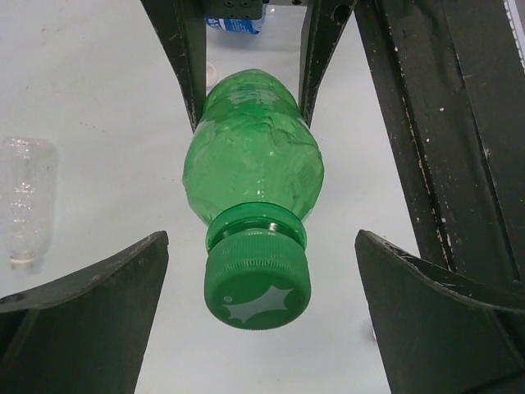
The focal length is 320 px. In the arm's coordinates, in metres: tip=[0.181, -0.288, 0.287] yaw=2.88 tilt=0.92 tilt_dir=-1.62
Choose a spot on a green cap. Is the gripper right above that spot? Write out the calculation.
Green cap: at (257, 289)
Where the gripper would land: (261, 237)
Offset right in the picture ≈ 0.016 m
Offset up in the picture ≈ -0.008 m
Picture right, in the arm's axes = (cos(yaw), sin(yaw)) = (cos(2.88), sin(2.88)) = (-0.966, 0.259)
Picture up, in the arm's axes = (-sin(yaw), cos(yaw)) = (-0.259, -0.966)
Move = offset right × picture right + offset up × picture up = 0.016 × (-0.966, 0.259) + (-0.008) × (-0.259, -0.966) = (-0.013, 0.012) m
Goal = tip + move = (0.181, -0.288) + (-0.013, 0.012) = (0.168, -0.276) m
Distance to move = √((-0.013)² + 0.012²) = 0.018 m
Lined up (within 0.02 m)? 0.018 < 0.02, so yes
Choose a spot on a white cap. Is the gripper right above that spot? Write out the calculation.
White cap: at (212, 75)
Where the gripper would land: (261, 237)
Offset right in the picture ≈ -0.147 m
Offset up in the picture ≈ 0.190 m
Picture right, in the arm's axes = (cos(yaw), sin(yaw)) = (cos(2.88), sin(2.88)) = (-0.966, 0.259)
Picture up, in the arm's axes = (-sin(yaw), cos(yaw)) = (-0.259, -0.966)
Move = offset right × picture right + offset up × picture up = -0.147 × (-0.966, 0.259) + 0.190 × (-0.259, -0.966) = (0.093, -0.222) m
Goal = tip + move = (0.181, -0.288) + (0.093, -0.222) = (0.274, -0.510) m
Distance to move = √(0.093² + (-0.222)²) = 0.241 m
Lined up (within 0.02 m)? 0.241 ≥ 0.02, so no
